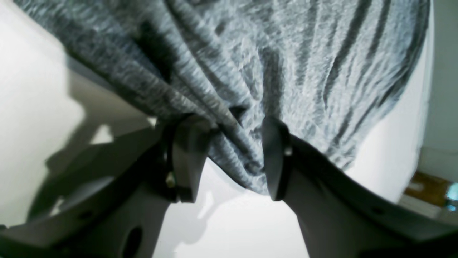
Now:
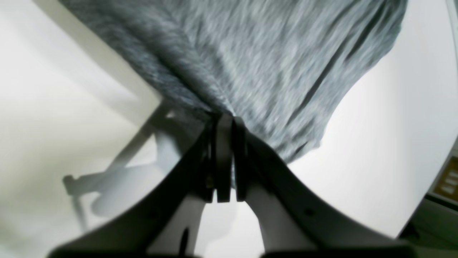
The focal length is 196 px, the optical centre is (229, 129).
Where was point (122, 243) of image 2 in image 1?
on the gripper
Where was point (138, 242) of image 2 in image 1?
on the gripper
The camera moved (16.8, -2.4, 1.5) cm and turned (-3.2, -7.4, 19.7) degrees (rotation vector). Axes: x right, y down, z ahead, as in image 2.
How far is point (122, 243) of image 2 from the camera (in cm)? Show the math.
In image 1: it moves with the camera, so can't triangulate
Depth by eye ≈ 4.5 cm
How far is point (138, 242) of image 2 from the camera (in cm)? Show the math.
In image 1: it moves with the camera, so can't triangulate
Depth by eye ≈ 4.5 cm
